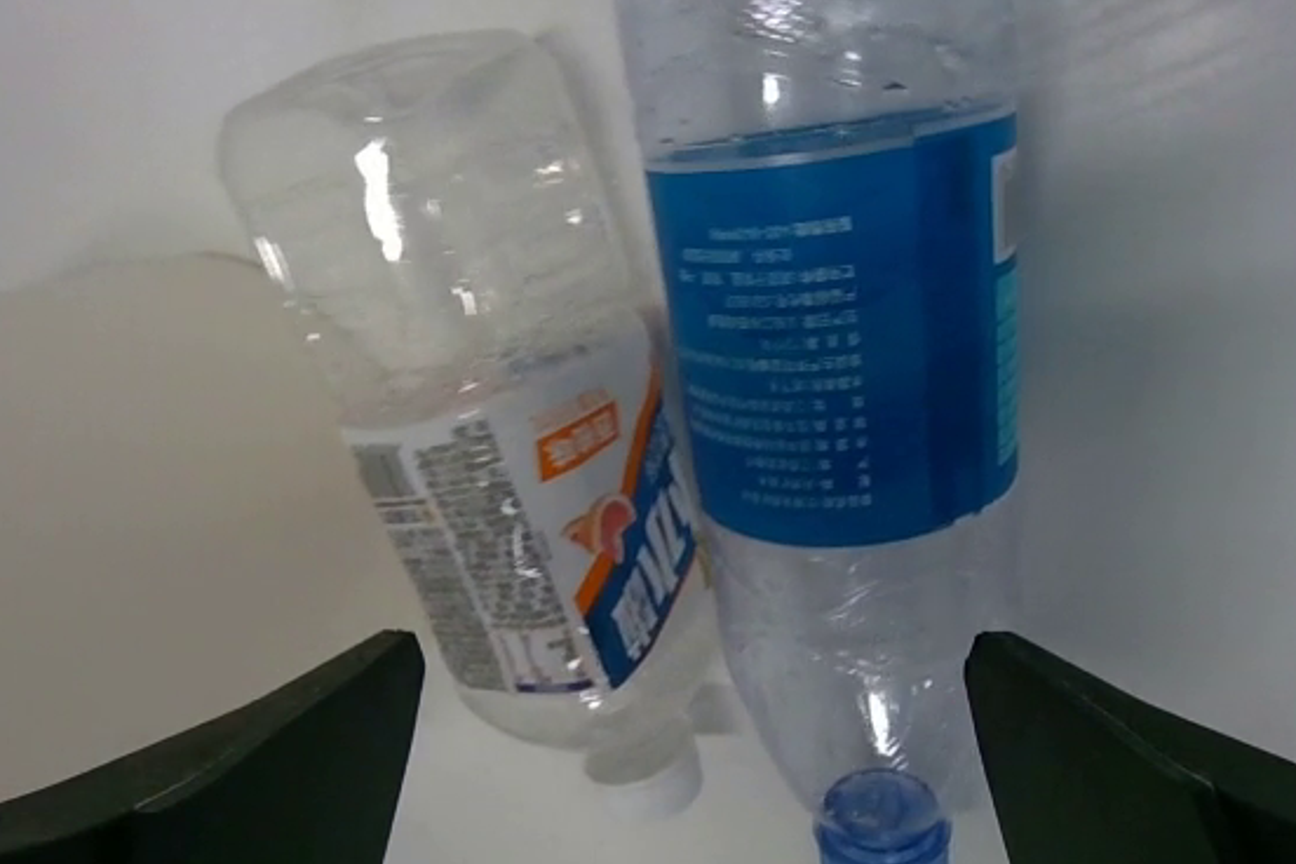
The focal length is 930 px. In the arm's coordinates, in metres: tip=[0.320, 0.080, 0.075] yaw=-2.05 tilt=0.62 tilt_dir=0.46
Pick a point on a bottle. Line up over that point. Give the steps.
Bottle: at (851, 520)
Going straight down, the gripper lands at: (760, 575)
Gap right in the picture ≈ 0.016 m
Gap up in the picture ≈ 0.015 m
Picture right, in the arm's axes = (cos(yaw), sin(yaw)) = (cos(-2.05), sin(-2.05)) = (-0.461, -0.887)
Picture up, in the arm's axes = (-sin(yaw), cos(yaw)) = (0.887, -0.461)
Move = gap right * picture right + gap up * picture up = 0.016 * (-0.461, -0.887) + 0.015 * (0.887, -0.461) = (0.006, -0.021) m
Target = tip + move = (0.320, 0.080) + (0.006, -0.021) = (0.326, 0.059) m
Length of the move = sqrt(0.006^2 + (-0.021)^2) = 0.022 m
Lined up already (within 0.02 m)? 0.022 >= 0.02, so no
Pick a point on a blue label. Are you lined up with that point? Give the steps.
Blue label: at (841, 280)
Going straight down, the gripper lands at: (760, 575)
Gap right in the picture ≈ 0.011 m
Gap up in the picture ≈ 0.055 m
Picture right, in the arm's axes = (cos(yaw), sin(yaw)) = (cos(-2.05), sin(-2.05)) = (-0.461, -0.887)
Picture up, in the arm's axes = (-sin(yaw), cos(yaw)) = (0.887, -0.461)
Move = gap right * picture right + gap up * picture up = 0.011 * (-0.461, -0.887) + 0.055 * (0.887, -0.461) = (0.044, -0.035) m
Target = tip + move = (0.320, 0.080) + (0.044, -0.035) = (0.364, 0.045) m
Length of the move = sqrt(0.044^2 + (-0.035)^2) = 0.056 m
Lined up (within 0.02 m)? 0.056 >= 0.02, so no
